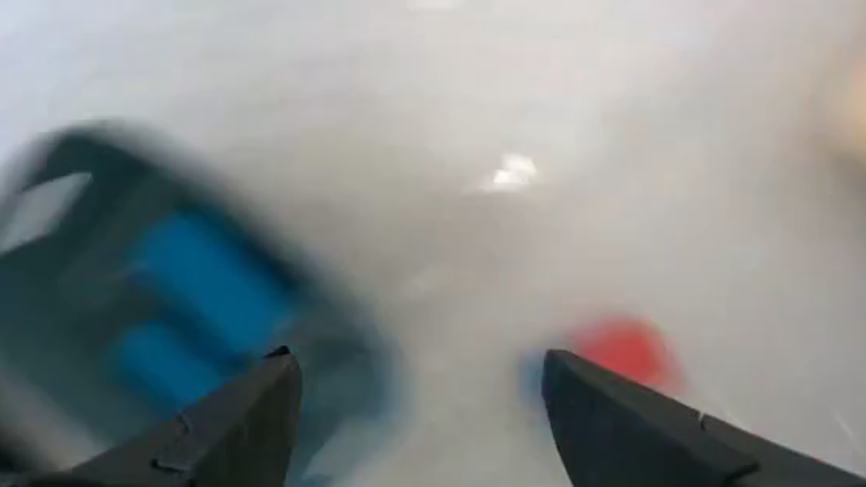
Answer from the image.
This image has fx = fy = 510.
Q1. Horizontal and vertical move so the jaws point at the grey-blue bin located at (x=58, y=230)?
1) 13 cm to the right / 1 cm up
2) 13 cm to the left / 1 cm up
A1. 2) 13 cm to the left / 1 cm up

